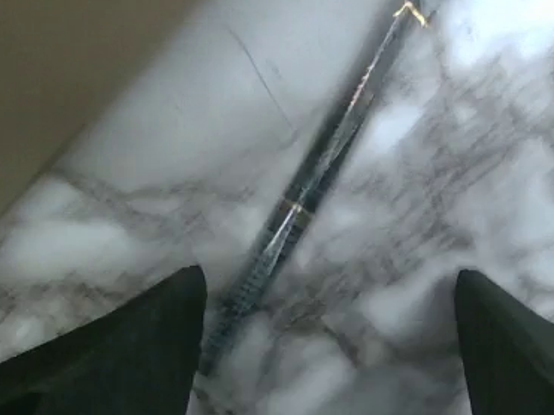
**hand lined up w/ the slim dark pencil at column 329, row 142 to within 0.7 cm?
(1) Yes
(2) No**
(2) No

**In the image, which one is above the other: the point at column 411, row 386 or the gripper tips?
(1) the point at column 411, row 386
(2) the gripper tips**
(2) the gripper tips

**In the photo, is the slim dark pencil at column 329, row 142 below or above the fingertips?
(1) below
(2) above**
(2) above

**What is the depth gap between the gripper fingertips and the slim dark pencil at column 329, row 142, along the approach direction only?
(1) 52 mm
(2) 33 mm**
(2) 33 mm

